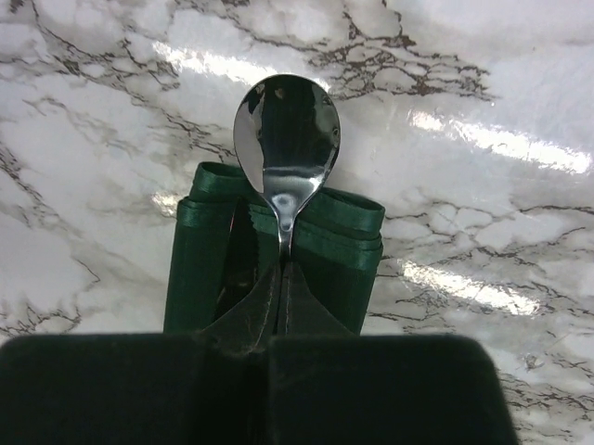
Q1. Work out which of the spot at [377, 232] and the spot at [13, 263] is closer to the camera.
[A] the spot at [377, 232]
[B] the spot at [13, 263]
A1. A

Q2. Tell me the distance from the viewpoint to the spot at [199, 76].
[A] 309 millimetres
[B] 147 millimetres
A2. B

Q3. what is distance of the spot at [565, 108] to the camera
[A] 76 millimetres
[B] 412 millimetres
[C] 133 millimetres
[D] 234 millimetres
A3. C

